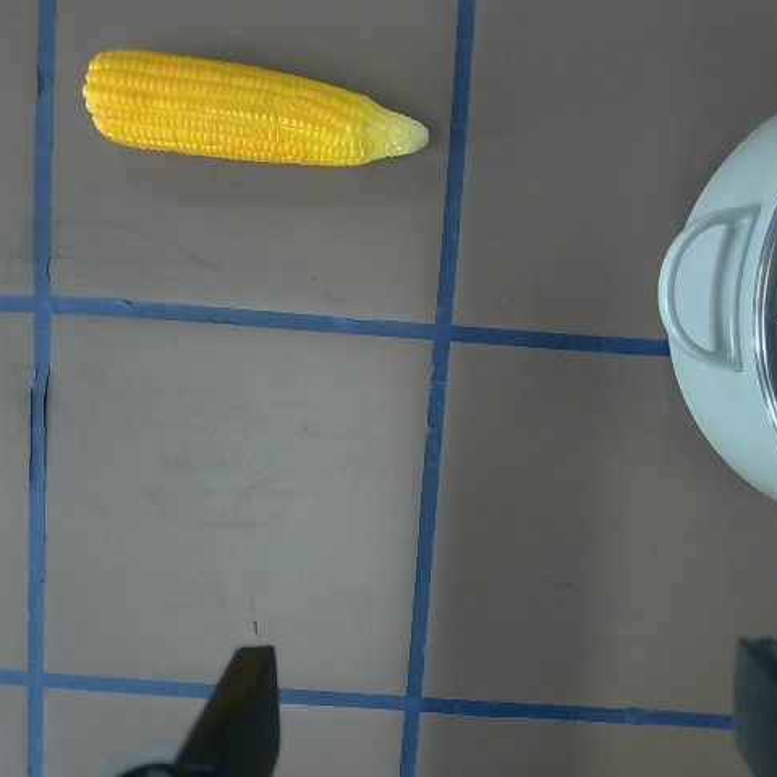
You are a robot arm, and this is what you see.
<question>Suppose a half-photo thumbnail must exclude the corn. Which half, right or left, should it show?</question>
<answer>right</answer>
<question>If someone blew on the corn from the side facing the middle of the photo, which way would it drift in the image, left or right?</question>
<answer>left</answer>
